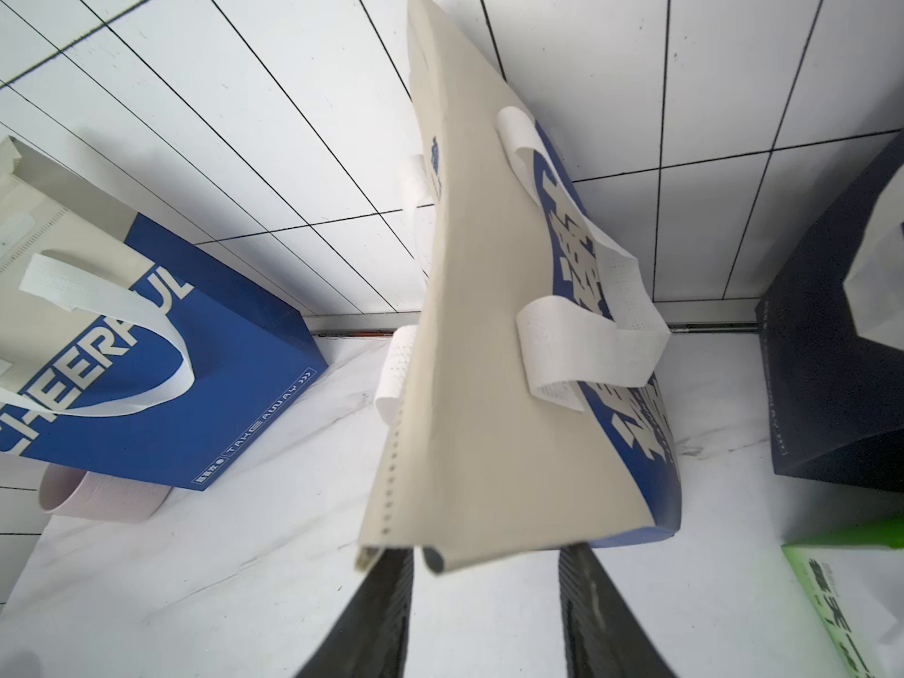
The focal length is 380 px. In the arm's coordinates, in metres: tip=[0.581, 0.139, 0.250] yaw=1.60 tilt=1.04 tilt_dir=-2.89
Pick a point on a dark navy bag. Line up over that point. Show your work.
Dark navy bag: at (868, 412)
Where the gripper would land: (594, 571)
Offset right in the image ≈ 0.136 m
Offset up in the image ≈ 0.053 m
Image right, in the arm's axes = (cos(yaw), sin(yaw)) = (cos(1.60), sin(1.60)) = (-0.029, 1.000)
Image up, in the arm's axes = (-sin(yaw), cos(yaw)) = (-1.000, -0.029)
Move = offset right × image right + offset up × image up = 0.136 × (-0.029, 1.000) + 0.053 × (-1.000, -0.029) = (-0.057, 0.134) m
Target = tip + move = (0.581, 0.139) + (-0.057, 0.134) = (0.524, 0.273) m
Distance to move = √((-0.057)² + 0.134²) = 0.146 m
Already lined up (within 0.02 m)? 0.146 ≥ 0.02, so no
